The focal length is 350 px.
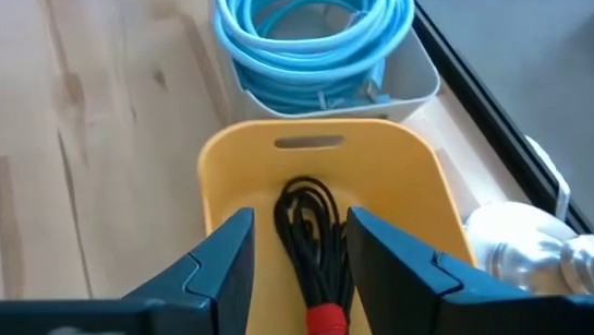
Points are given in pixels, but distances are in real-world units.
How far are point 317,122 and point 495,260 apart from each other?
158 mm

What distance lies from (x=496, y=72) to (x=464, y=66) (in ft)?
5.580

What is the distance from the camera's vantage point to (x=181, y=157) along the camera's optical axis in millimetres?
267

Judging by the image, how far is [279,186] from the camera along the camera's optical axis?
0.850ft

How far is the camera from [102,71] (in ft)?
0.930

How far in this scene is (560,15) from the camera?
218.7 cm

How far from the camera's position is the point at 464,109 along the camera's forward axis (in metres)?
0.365

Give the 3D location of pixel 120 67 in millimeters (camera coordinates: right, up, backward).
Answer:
(-150, 85, -290)

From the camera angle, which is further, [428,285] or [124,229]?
[124,229]

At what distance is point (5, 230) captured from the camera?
0.214 m

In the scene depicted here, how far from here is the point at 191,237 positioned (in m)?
0.242

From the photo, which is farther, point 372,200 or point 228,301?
point 372,200

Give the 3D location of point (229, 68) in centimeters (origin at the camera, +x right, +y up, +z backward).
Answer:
(-5.2, 7.6, -26.6)

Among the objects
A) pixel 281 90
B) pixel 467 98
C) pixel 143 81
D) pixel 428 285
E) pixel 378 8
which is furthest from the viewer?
pixel 467 98

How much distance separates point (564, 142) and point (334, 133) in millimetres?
1916

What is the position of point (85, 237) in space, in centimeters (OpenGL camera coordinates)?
(-14.0, -4.6, -22.5)

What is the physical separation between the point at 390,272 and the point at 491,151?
0.316 meters

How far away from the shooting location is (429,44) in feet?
1.249

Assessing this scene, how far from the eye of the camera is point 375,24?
0.233 metres

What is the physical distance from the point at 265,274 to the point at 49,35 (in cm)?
27.0

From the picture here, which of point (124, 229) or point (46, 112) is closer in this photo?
point (124, 229)

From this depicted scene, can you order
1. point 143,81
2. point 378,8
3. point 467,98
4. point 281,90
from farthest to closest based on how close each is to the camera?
point 467,98 > point 143,81 > point 281,90 > point 378,8

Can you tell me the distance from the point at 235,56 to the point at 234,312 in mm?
196
